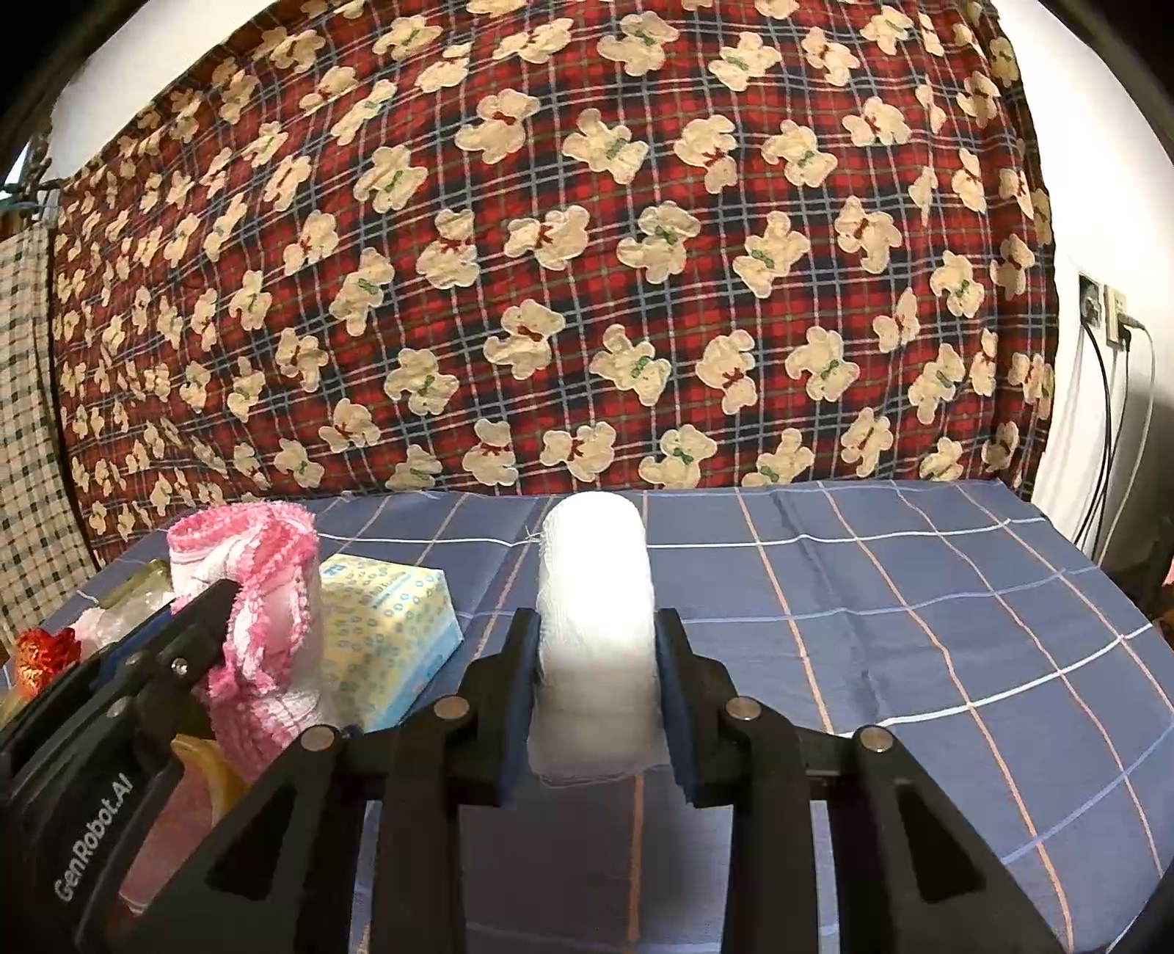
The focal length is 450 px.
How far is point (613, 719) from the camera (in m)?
0.095
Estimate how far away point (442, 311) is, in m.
0.370
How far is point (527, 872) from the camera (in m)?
0.126
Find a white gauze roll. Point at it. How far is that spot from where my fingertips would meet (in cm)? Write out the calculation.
Where the fingertips would meet: at (596, 629), depth ~ 12.9 cm
White gauze roll: at (595, 588), depth ~ 11.1 cm
Ahead = object depth - fingertip depth = 11.1 - 12.9 = -1.8 cm
Right of the fingertips ~ 0.0 cm
Down from the fingertips ~ -1.6 cm
Distance = sqrt(ahead**2 + right**2 + down**2) = sqrt((-1.8)**2 + 0.0**2 + (-1.6)**2) = 2.4 cm
